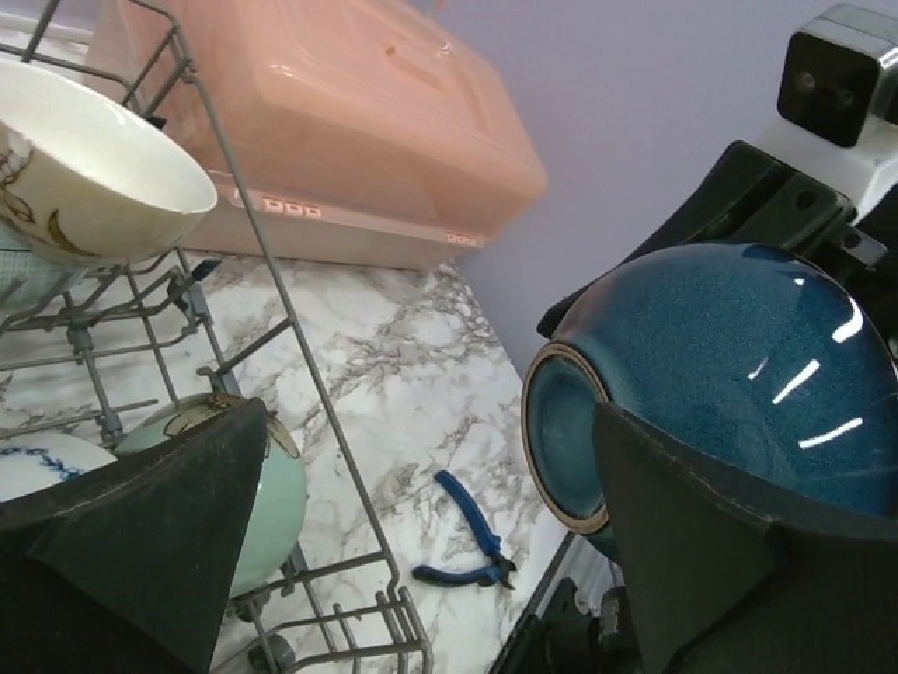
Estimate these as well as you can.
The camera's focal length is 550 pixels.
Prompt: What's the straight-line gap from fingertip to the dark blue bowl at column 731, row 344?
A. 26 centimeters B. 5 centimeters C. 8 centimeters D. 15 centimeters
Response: C

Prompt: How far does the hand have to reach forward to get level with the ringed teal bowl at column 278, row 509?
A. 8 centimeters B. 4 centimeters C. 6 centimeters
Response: B

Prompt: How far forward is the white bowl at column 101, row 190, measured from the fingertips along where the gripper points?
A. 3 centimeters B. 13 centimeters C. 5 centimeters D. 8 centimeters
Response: B

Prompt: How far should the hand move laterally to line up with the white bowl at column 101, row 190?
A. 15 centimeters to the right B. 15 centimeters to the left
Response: B

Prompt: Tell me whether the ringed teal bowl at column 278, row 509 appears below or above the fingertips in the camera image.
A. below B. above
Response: A

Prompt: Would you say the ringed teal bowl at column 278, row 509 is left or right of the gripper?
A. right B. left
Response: B

